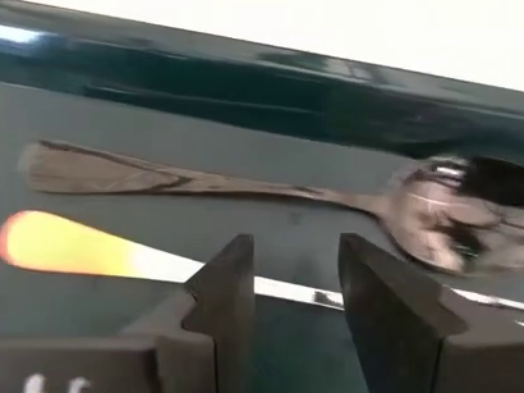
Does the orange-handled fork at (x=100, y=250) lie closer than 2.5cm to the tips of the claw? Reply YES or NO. NO
